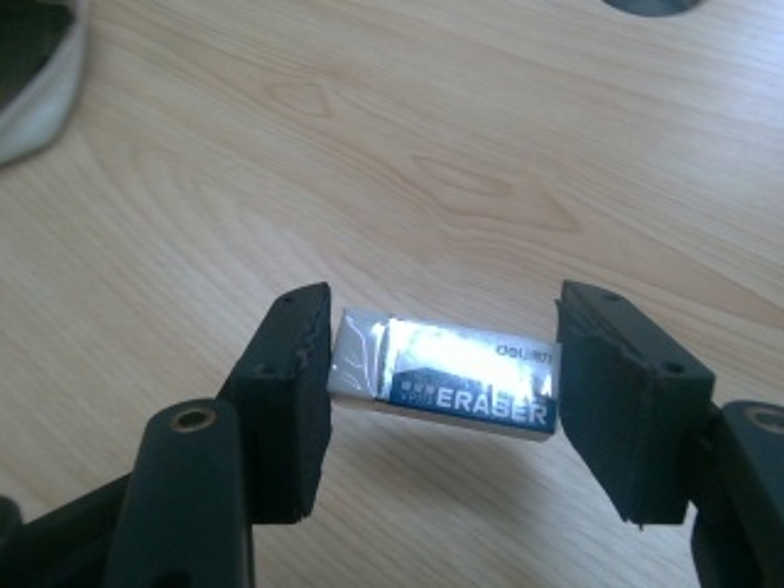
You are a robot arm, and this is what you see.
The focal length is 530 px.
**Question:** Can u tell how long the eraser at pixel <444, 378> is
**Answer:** Approx. 3.6 cm

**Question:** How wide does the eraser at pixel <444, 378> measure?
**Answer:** Approx. 1.5 cm

